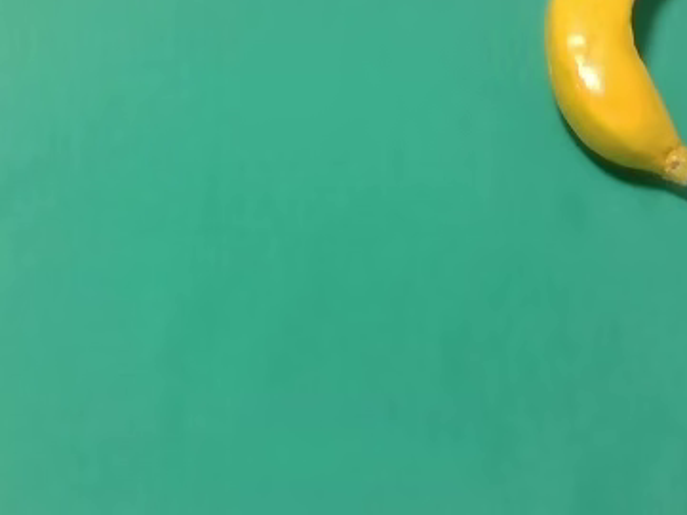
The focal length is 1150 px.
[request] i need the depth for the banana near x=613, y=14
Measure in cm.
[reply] 43.9 cm
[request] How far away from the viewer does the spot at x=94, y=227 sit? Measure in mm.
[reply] 432 mm
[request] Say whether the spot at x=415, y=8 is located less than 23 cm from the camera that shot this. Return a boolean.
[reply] False
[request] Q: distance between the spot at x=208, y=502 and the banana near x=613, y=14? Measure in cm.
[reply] 23.4 cm
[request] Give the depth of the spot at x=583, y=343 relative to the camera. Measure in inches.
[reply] 16.2 in
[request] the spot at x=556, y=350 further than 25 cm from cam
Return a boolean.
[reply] True
